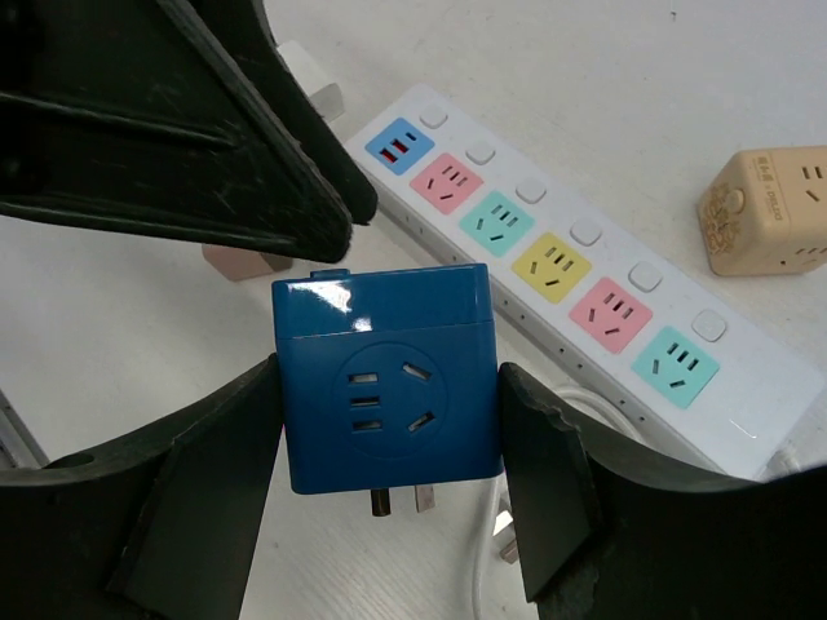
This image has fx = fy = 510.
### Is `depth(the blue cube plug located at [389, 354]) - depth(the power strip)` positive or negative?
Negative

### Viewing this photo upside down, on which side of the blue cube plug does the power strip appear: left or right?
Left

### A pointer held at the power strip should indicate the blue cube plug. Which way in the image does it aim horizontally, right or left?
Left

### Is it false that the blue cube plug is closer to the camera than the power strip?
No

